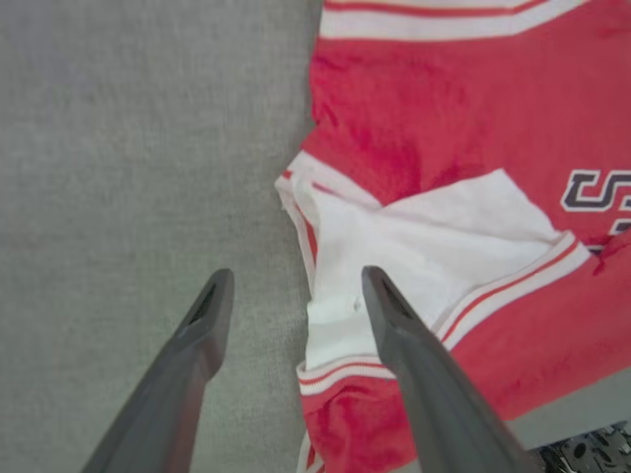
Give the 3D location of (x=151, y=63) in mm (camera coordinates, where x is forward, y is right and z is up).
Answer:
(131, -70, 74)

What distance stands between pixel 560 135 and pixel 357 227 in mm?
114

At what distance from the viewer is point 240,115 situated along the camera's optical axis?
137 millimetres

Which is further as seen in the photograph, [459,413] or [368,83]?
[368,83]

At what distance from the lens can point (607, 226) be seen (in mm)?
182

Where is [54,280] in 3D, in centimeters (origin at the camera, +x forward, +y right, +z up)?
(13.1, -11.0, -1.9)

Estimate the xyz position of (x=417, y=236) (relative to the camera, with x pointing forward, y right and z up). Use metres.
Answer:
(0.155, 0.048, 0.000)

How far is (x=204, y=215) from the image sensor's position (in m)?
0.137

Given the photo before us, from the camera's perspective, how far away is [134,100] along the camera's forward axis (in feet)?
0.428

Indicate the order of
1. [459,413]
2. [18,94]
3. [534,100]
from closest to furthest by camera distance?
[459,413], [18,94], [534,100]

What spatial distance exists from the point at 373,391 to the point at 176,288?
10.5cm

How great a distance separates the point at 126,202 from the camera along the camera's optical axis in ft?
0.434

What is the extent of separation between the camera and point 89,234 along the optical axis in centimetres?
13.1

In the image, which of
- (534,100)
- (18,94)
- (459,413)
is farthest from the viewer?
(534,100)

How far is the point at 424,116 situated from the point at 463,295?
0.091 m

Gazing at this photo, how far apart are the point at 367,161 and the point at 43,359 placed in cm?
16.6

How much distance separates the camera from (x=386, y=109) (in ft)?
0.466

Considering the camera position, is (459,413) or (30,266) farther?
(30,266)

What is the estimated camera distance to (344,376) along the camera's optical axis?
0.155m

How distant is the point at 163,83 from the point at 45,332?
11.8 cm

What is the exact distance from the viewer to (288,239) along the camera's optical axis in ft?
0.475

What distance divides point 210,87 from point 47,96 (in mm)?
68
